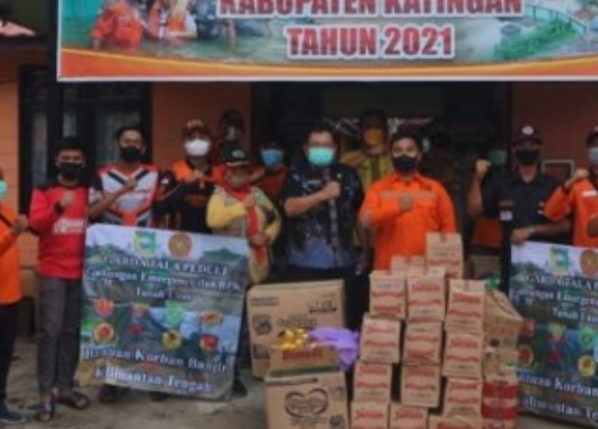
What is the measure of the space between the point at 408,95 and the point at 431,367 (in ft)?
12.7

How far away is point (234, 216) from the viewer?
23.3ft

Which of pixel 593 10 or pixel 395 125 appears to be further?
pixel 395 125

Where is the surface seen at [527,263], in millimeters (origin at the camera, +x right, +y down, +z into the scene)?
(1580, 337, 6728)

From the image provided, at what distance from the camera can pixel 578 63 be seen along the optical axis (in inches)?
266

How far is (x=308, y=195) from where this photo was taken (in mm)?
6947

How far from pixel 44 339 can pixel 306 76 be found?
268 cm

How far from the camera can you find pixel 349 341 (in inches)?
251

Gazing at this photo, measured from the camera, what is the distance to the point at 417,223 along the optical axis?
680cm

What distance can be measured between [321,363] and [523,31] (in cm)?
272

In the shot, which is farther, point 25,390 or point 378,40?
point 25,390

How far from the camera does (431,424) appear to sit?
20.2ft

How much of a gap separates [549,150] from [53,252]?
5.02 m

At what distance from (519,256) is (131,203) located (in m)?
2.88

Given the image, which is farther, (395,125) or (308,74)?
(395,125)

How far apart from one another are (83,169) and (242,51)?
147cm

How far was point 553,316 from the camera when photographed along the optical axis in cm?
662

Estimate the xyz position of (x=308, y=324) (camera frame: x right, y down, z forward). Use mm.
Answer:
(66, 719, 6507)

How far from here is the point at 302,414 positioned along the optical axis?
6220mm

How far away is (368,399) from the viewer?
6.23 metres

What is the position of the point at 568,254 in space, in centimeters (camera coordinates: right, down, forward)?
(181, 26, 652)
